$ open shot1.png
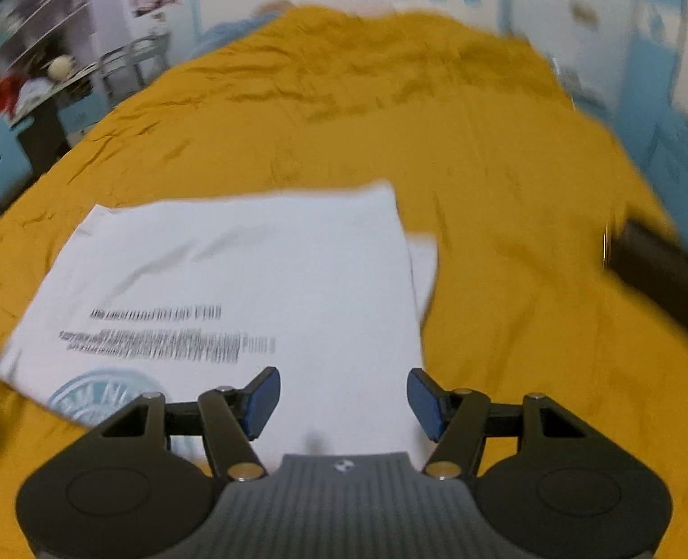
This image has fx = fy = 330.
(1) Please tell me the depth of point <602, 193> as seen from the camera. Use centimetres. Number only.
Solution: 41.4
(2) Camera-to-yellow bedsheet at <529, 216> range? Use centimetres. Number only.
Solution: 35.6
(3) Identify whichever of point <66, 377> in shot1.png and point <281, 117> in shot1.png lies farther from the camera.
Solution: point <281, 117> in shot1.png
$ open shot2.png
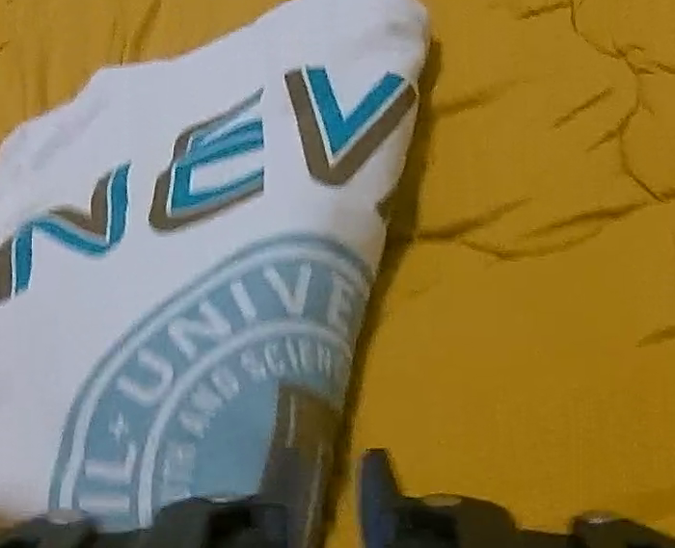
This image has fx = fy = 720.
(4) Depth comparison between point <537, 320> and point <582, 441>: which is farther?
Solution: point <537, 320>
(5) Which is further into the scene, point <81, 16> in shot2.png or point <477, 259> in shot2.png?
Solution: point <81, 16> in shot2.png
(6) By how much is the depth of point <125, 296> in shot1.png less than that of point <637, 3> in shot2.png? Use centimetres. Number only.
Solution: 4.7
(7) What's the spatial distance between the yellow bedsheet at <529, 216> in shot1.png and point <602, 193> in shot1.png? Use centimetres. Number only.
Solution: 21.4
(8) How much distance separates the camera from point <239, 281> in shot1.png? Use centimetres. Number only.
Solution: 31.6
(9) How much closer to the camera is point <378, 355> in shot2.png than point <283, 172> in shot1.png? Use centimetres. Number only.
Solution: 19.2
